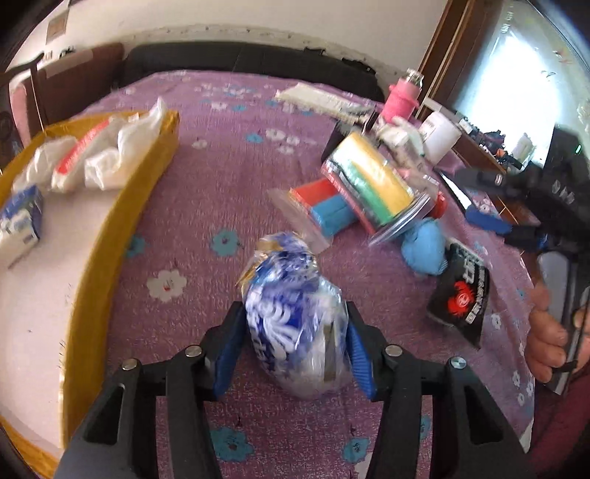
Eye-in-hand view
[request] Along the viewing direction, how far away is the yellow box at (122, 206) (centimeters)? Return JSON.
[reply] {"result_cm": 10.6}
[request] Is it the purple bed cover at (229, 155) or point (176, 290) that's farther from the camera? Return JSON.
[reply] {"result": "purple bed cover at (229, 155)"}
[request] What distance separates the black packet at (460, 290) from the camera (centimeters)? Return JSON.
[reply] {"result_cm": 13.9}
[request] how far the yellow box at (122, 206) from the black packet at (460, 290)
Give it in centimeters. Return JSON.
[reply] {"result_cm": 24.3}
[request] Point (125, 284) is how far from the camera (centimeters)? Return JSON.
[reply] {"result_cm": 11.5}
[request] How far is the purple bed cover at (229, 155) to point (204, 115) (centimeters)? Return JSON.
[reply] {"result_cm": 12.3}
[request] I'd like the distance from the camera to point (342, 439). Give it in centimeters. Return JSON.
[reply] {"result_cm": 9.1}
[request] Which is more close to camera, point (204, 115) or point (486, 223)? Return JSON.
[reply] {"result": "point (486, 223)"}
